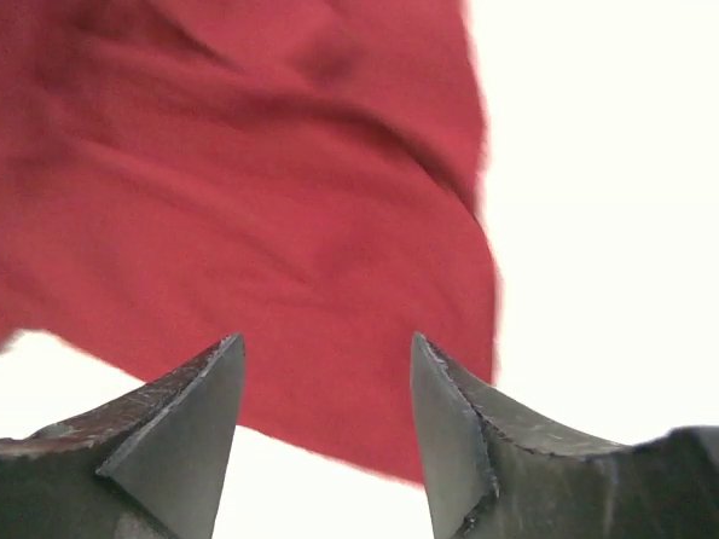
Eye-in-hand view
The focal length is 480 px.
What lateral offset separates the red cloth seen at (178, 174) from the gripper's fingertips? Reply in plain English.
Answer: That's 10.2 centimeters to the left.
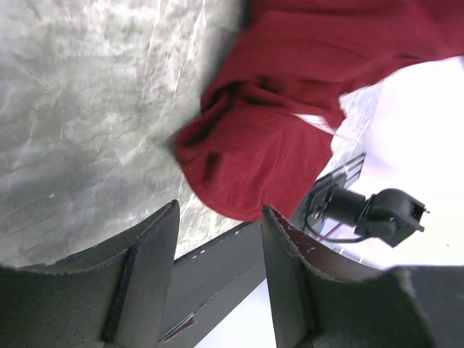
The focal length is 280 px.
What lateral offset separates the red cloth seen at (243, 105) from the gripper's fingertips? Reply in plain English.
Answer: That's 1.4 centimeters to the right.
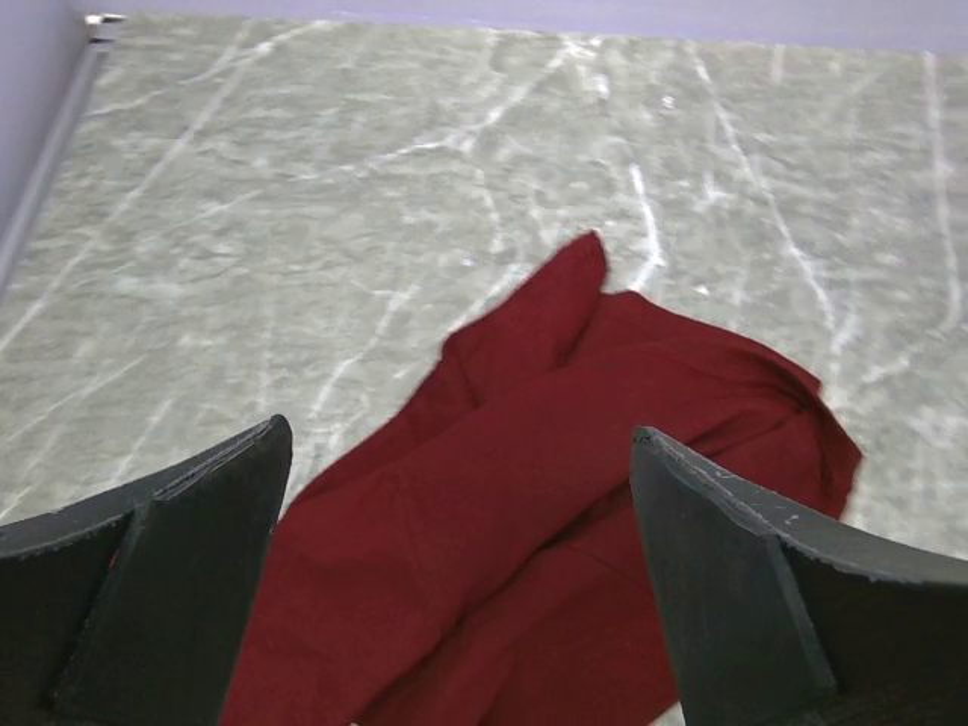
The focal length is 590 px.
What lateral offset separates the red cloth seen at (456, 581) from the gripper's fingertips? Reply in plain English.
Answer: That's 0.7 centimeters to the left.
